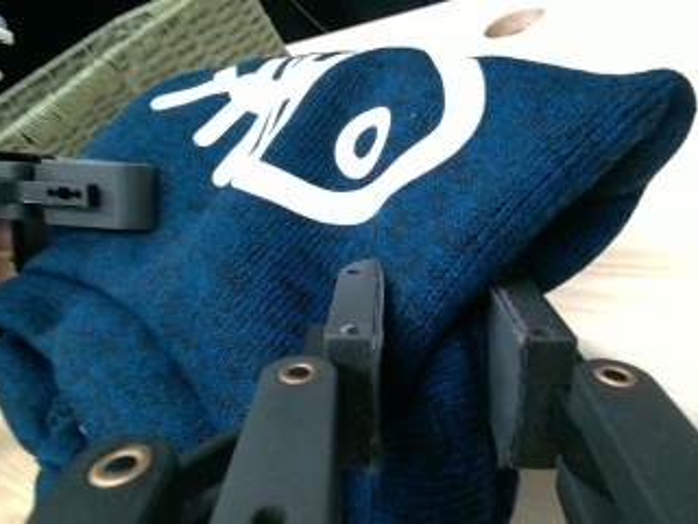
Let me know the depth of point column 522, row 380. [mm] Leave out the unit. 69
Can you tell how far the blue cloth seen at column 280, row 230 is from the camera (mm)? Leave out the unit. 106
Point column 566, row 239 is how far from the blue cloth seen at column 280, row 230 (mm)? Leave out the unit. 60
What distance separates point column 522, row 380 from point column 380, row 156 (mm)? Leave out the unit. 55
how much behind point column 646, row 435 is point column 293, row 221
[mm] Leave out the unit. 55
For the log: distance between point column 478, row 330 and point column 646, row 435 (mm)? Leave out the unit. 38
how far point column 293, row 221 from point column 90, row 171
[mm] Leave out the unit. 106
Which one is deeper in the image, point column 90, row 171 or point column 478, row 330? point column 90, row 171
